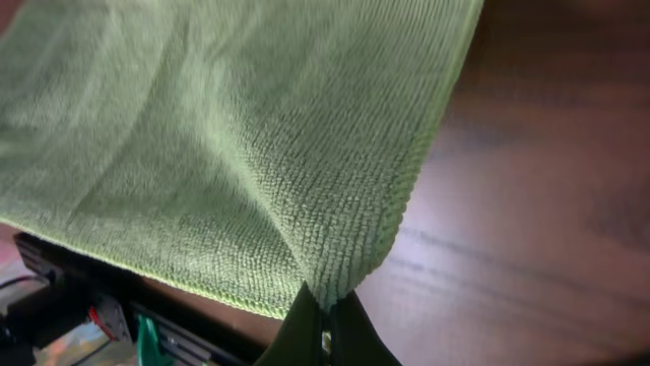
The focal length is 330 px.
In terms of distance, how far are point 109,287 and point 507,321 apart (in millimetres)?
393

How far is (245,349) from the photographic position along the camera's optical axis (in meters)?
0.297

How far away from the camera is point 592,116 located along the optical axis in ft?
0.412

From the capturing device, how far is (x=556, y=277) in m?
0.151

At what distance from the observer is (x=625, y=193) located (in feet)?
0.422

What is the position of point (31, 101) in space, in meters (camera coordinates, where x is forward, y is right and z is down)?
(0.249, -0.221, -0.061)

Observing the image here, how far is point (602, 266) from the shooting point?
0.141m

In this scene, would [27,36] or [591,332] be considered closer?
[591,332]

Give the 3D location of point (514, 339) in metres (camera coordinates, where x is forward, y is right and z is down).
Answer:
(0.172, 0.102, 0.083)

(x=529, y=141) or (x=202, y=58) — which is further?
(x=202, y=58)

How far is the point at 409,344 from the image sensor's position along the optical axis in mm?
208

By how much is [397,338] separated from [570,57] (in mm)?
178

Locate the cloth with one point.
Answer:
(224,142)

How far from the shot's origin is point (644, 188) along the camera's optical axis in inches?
4.93

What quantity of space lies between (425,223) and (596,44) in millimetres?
102

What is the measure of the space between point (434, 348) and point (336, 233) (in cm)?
14.7

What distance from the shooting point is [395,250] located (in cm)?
19.0

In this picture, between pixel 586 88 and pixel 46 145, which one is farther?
pixel 46 145
